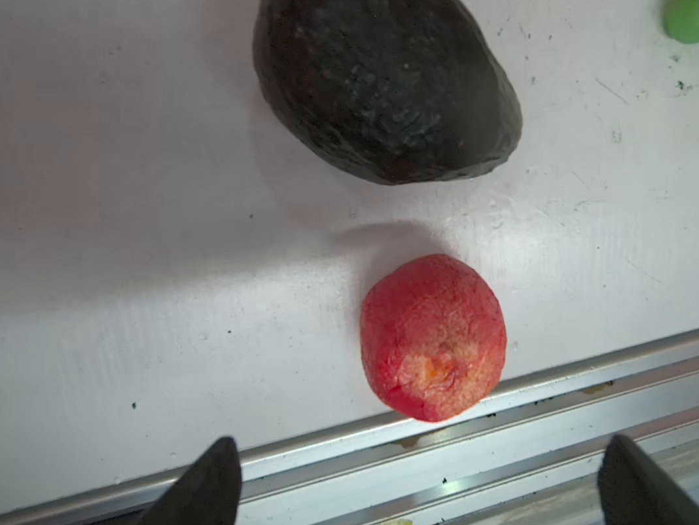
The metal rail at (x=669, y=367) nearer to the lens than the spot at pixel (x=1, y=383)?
no
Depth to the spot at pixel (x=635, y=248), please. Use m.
~0.20 m
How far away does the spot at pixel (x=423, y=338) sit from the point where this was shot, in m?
~0.15 m
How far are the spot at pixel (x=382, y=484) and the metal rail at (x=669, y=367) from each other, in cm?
~16 cm
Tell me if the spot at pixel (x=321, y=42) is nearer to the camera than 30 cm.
yes
